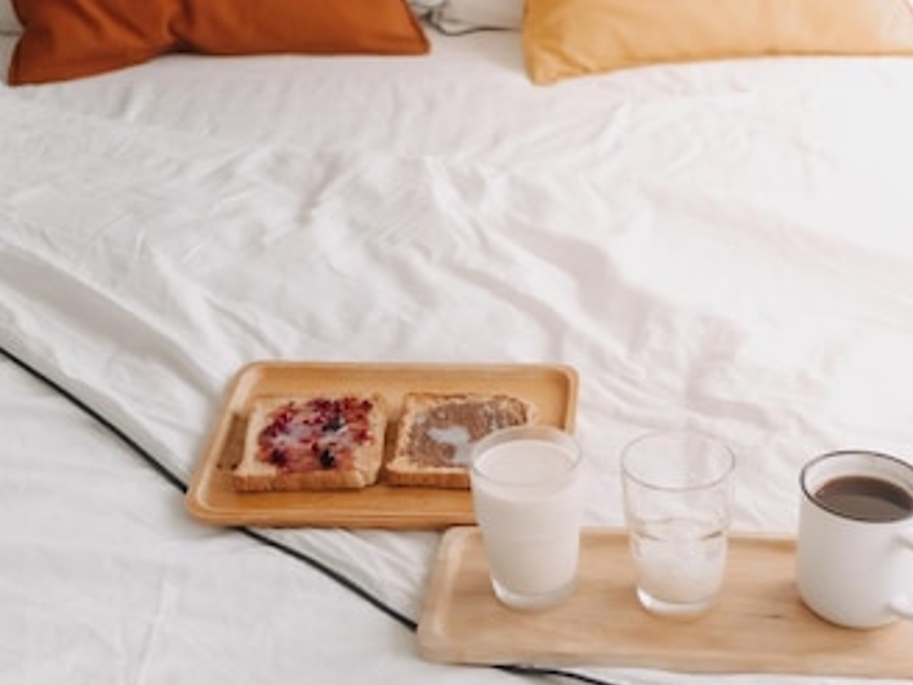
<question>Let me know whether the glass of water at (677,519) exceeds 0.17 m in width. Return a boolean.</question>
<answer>False</answer>
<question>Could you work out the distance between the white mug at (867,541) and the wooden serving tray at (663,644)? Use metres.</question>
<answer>Approx. 0.15 m.</answer>
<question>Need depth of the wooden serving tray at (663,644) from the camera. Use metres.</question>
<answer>Approx. 1.62 m.</answer>
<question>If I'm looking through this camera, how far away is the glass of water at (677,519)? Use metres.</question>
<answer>Approx. 1.65 m.</answer>
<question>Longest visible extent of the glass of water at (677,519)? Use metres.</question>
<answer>Approx. 0.12 m.</answer>
